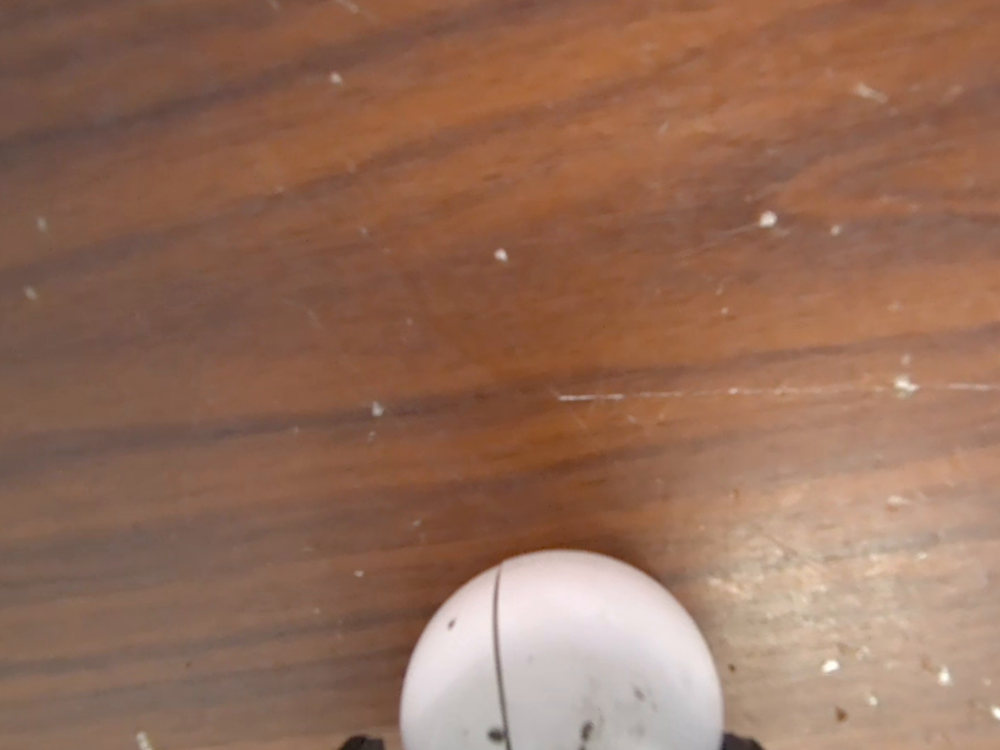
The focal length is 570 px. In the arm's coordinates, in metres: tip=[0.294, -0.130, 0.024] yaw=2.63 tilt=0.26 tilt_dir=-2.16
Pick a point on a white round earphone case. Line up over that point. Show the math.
White round earphone case: at (563, 712)
Going straight down, the gripper lands at: (543, 742)
Gap right in the image: about 0.002 m
Gap up in the image: about 0.017 m
Image right, in the arm's axes = (cos(yaw), sin(yaw)) = (cos(2.63), sin(2.63)) = (-0.872, 0.490)
Image up, in the arm's axes = (-sin(yaw), cos(yaw)) = (-0.490, -0.872)
Move = gap right * image right + gap up * image up = 0.002 * (-0.872, 0.490) + 0.017 * (-0.490, -0.872) = (-0.010, -0.014) m
New position = tip + move = (0.294, -0.130) + (-0.010, -0.014) = (0.284, -0.144) m
Distance to move = sqrt((-0.010)^2 + (-0.014)^2) = 0.017 m
Lined up already (within 0.02 m)? 0.017 < 0.02, so yes
